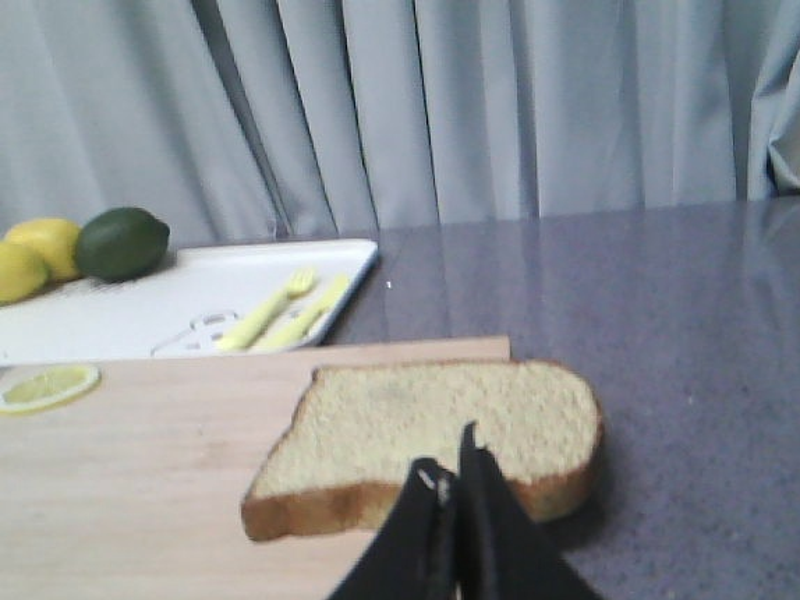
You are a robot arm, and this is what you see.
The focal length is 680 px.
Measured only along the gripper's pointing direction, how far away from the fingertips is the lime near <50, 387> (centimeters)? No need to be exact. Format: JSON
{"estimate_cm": 27}

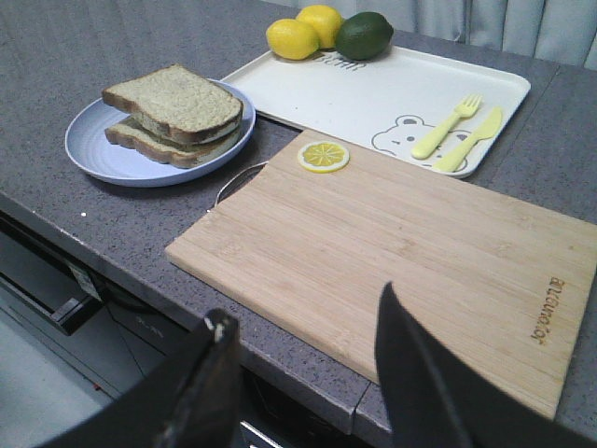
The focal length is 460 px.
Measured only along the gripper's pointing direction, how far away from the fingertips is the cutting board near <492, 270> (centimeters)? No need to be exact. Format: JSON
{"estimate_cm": 25}

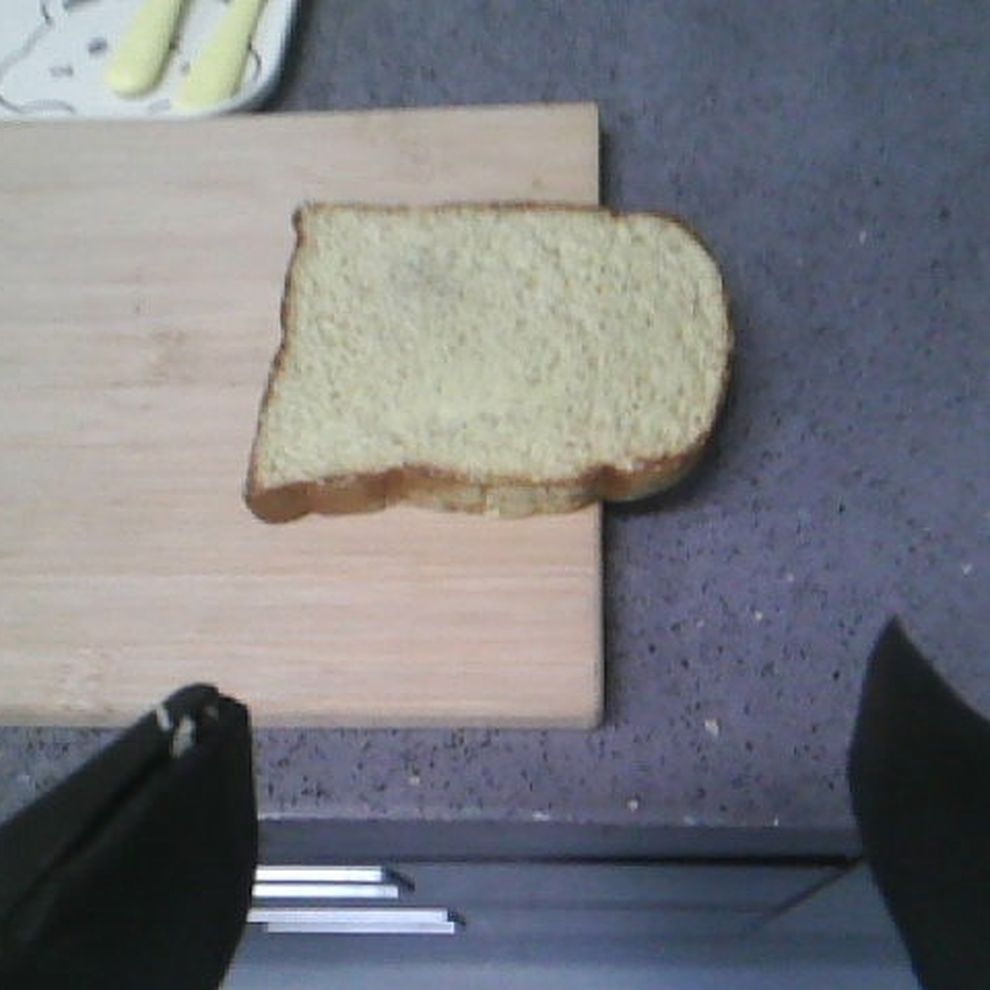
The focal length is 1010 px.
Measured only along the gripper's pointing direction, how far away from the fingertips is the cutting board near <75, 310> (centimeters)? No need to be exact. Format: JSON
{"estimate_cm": 25}

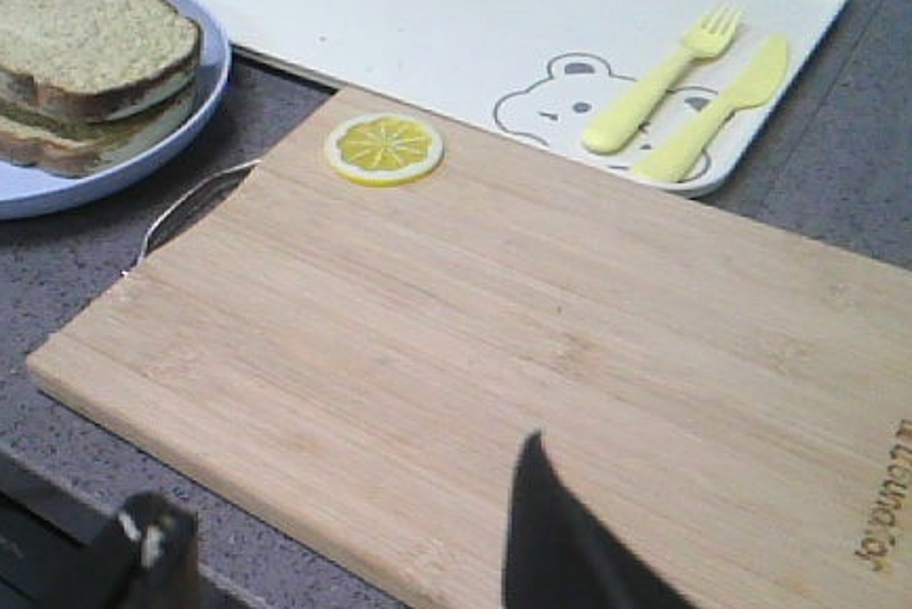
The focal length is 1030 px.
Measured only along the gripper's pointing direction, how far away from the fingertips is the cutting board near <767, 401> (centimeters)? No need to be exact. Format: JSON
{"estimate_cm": 25}

